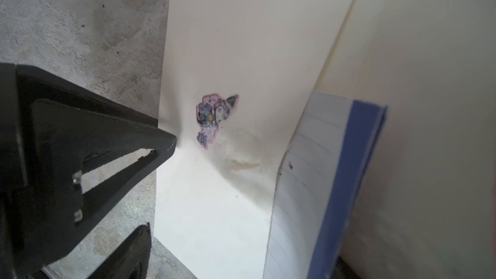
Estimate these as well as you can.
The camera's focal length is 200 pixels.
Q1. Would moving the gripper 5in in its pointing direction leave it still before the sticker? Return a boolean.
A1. False

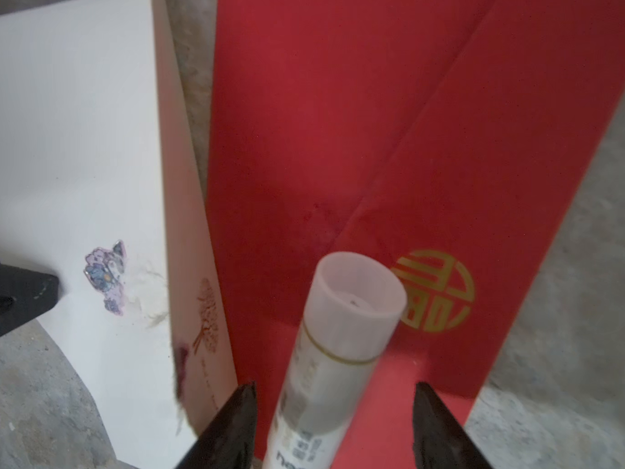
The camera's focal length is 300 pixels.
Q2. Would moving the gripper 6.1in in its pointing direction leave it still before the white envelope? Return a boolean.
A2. False

